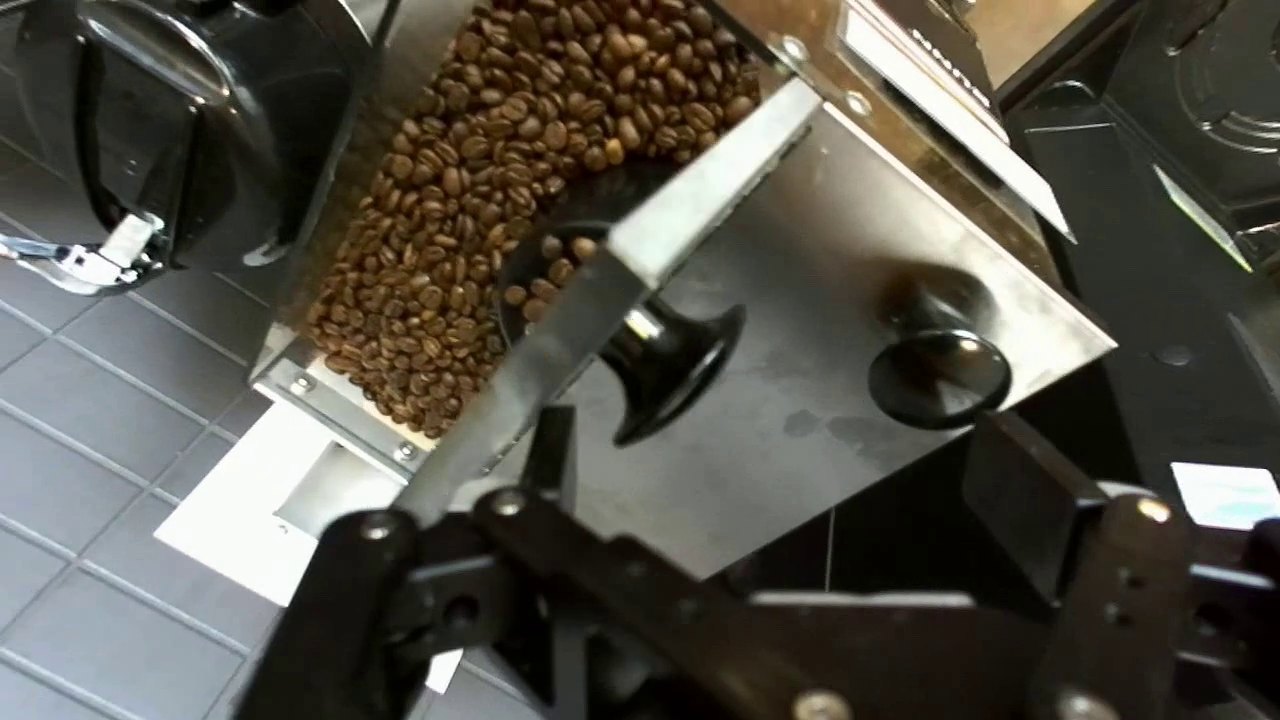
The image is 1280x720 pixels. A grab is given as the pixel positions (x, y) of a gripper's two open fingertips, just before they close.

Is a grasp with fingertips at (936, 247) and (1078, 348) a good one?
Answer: No

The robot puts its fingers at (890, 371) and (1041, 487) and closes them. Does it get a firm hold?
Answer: No

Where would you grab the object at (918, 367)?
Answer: [[832, 365], [1048, 347]]

